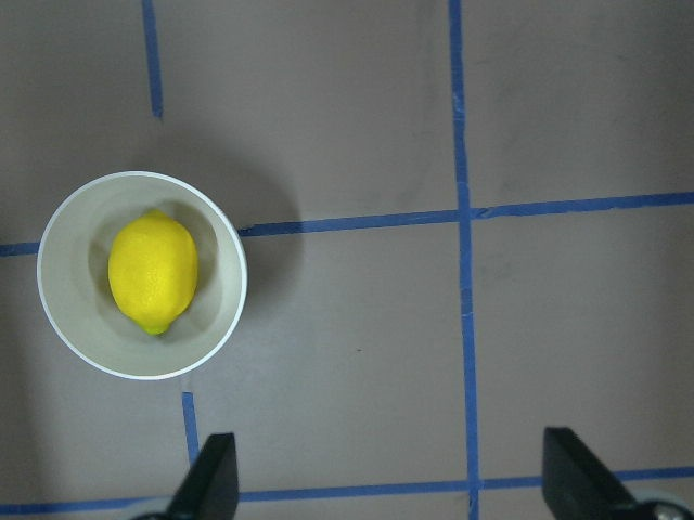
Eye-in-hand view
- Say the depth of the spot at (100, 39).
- The spot at (100, 39) sits about 16 inches away.
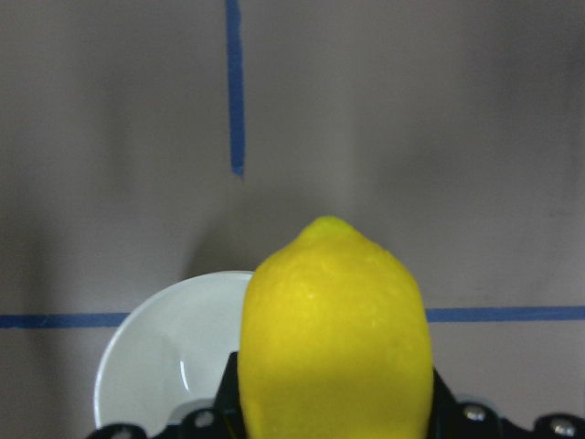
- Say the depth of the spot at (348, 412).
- The spot at (348, 412) sits about 5 inches away.
